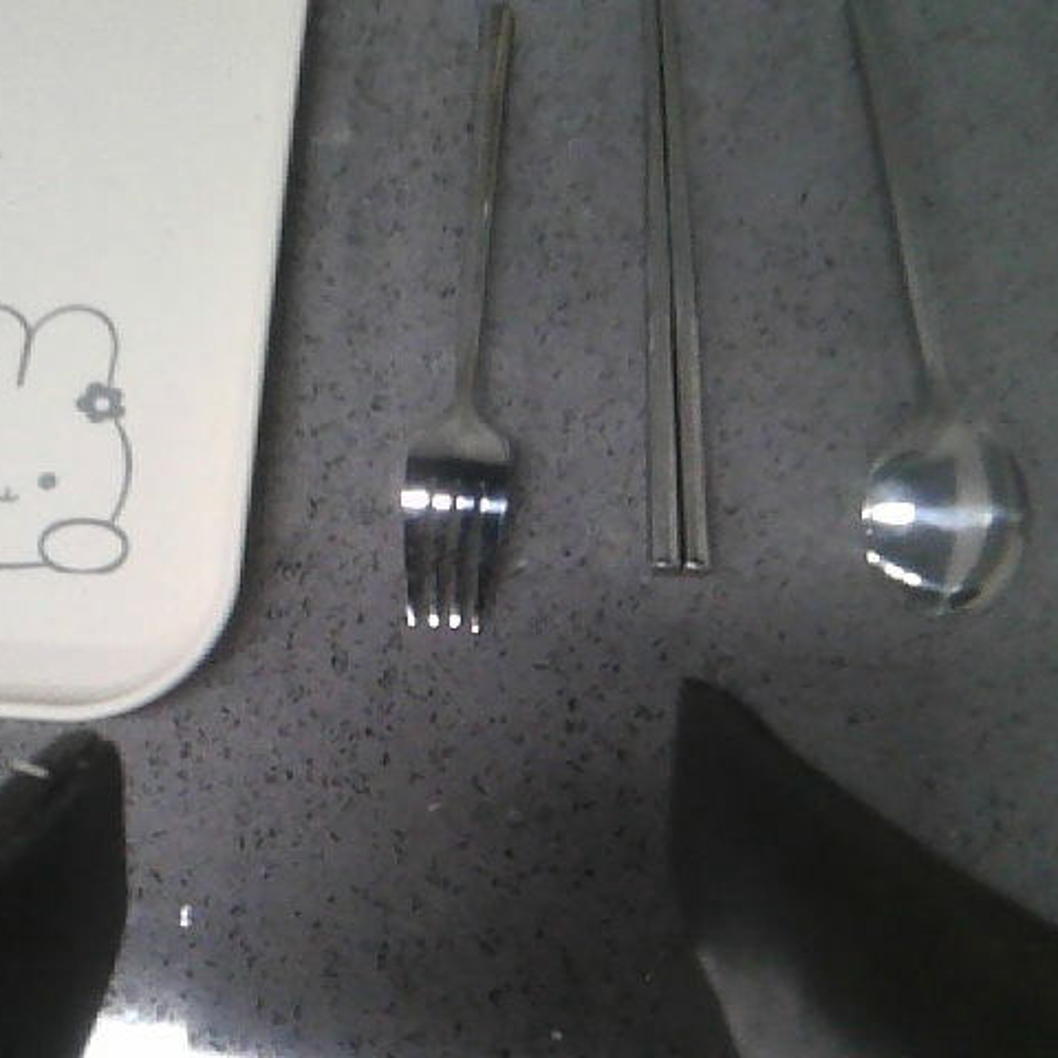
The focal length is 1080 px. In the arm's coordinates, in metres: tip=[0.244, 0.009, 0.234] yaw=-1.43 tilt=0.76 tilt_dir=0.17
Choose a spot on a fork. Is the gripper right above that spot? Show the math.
Fork: at (463, 488)
Going straight down, the gripper lands at: (424, 882)
Gap right in the picture ≈ 0.012 m
Gap up in the picture ≈ 0.087 m
Picture right, in the arm's axes = (cos(yaw), sin(yaw)) = (cos(-1.43), sin(-1.43)) = (0.140, -0.990)
Picture up, in the arm's axes = (-sin(yaw), cos(yaw)) = (0.990, 0.140)
Move = gap right * picture right + gap up * picture up = 0.012 * (0.140, -0.990) + 0.087 * (0.990, 0.140) = (0.088, 0.000) m
Target = tip + move = (0.244, 0.009) + (0.088, 0.000) = (0.332, 0.009) m
Distance to move = sqrt(0.088^2 + 0.000^2) = 0.088 m
Lined up (within 0.02 m)? 0.088 >= 0.02, so no
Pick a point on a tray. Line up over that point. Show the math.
Tray: at (16, 265)
Going straight down, the gripper lands at: (424, 882)
Gap right in the picture ≈ -0.101 m
Gap up in the picture ≈ 0.153 m
Picture right, in the arm's axes = (cos(yaw), sin(yaw)) = (cos(-1.43), sin(-1.43)) = (0.140, -0.990)
Picture up, in the arm's axes = (-sin(yaw), cos(yaw)) = (0.990, 0.140)
Move = gap right * picture right + gap up * picture up = -0.101 * (0.140, -0.990) + 0.153 * (0.990, 0.140) = (0.137, 0.121) m
Target = tip + move = (0.244, 0.009) + (0.137, 0.121) = (0.381, 0.130) m
Distance to move = sqrt(0.137^2 + 0.121^2) = 0.183 m
Lined up already (within 0.02 m)? 0.183 >= 0.02, so no
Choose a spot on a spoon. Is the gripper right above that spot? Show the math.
Spoon: at (942, 510)
Going straight down, the gripper lands at: (424, 882)
Gap right in the picture ≈ 0.121 m
Gap up in the picture ≈ 0.080 m
Picture right, in the arm's axes = (cos(yaw), sin(yaw)) = (cos(-1.43), sin(-1.43)) = (0.140, -0.990)
Picture up, in the arm's axes = (-sin(yaw), cos(yaw)) = (0.990, 0.140)
Move = gap right * picture right + gap up * picture up = 0.121 * (0.140, -0.990) + 0.080 * (0.990, 0.140) = (0.096, -0.109) m
Target = tip + move = (0.244, 0.009) + (0.096, -0.109) = (0.340, -0.100) m
Distance to move = sqrt(0.096^2 + (-0.109)^2) = 0.145 m
Lined up (within 0.02 m)? 0.145 >= 0.02, so no
